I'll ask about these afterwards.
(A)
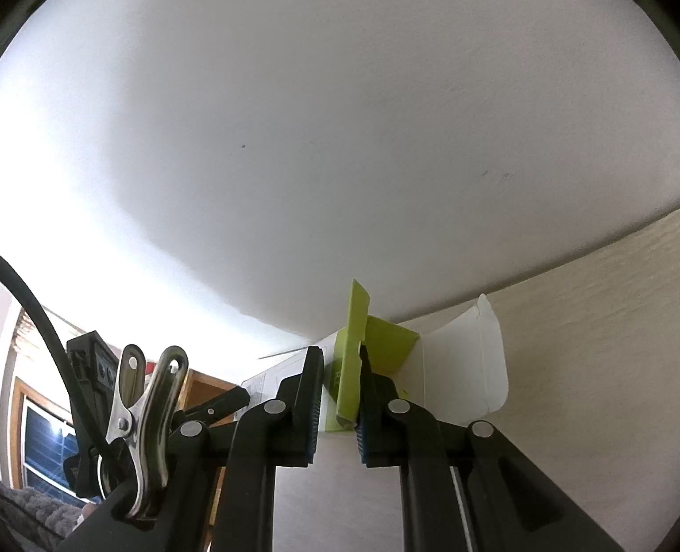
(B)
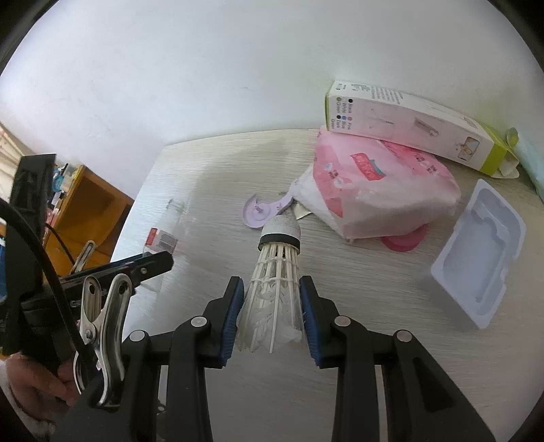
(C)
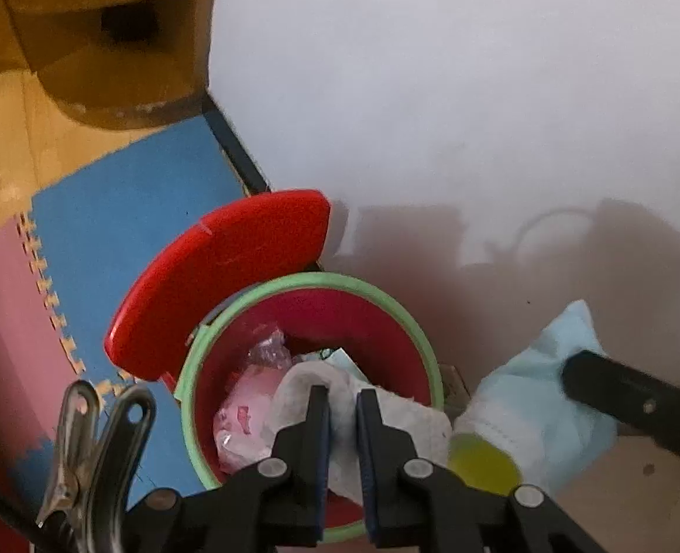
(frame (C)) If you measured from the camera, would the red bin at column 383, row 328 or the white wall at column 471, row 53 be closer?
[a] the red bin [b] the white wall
b
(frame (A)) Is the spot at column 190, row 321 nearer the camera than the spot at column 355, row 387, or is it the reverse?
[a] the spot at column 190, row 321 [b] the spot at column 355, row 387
b
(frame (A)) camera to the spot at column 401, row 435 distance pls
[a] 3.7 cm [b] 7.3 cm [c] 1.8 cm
b
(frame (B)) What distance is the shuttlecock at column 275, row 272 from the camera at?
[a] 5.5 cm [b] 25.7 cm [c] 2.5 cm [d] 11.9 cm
d
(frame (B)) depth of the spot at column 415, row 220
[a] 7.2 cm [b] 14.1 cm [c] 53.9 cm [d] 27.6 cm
b
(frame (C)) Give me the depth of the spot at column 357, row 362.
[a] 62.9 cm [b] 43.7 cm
b
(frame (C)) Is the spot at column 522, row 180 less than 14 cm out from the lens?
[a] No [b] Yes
a
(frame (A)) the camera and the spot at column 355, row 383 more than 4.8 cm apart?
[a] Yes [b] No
a
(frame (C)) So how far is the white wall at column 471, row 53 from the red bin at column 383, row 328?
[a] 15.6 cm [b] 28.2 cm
b
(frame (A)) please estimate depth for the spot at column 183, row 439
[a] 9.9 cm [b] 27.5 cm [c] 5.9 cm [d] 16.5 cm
c
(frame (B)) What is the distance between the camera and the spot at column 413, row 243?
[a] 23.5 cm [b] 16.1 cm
b
